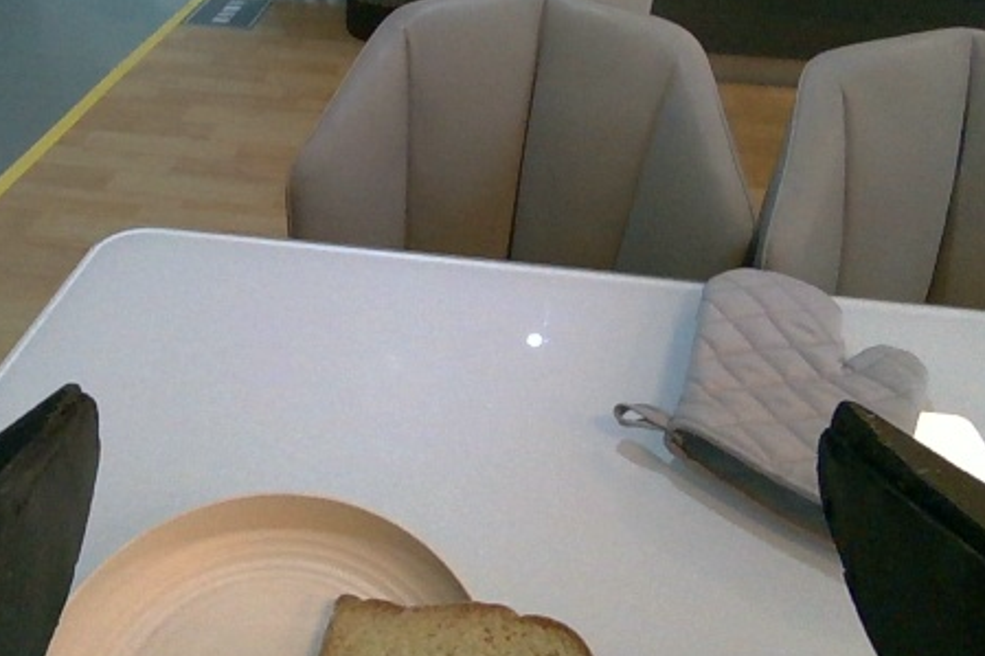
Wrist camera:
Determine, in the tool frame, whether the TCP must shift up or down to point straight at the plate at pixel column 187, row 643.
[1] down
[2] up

1

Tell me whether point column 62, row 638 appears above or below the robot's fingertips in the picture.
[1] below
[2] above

1

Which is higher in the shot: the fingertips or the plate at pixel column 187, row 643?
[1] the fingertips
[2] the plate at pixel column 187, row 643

1

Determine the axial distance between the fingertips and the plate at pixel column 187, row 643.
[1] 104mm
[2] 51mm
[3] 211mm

3

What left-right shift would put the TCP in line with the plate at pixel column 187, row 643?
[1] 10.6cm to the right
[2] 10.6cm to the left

2

